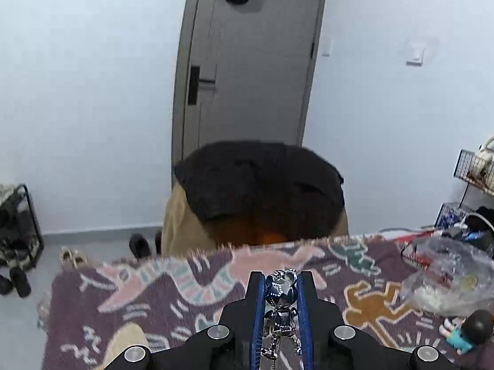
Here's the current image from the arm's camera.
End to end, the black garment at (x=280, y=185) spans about 48.7 centimetres.
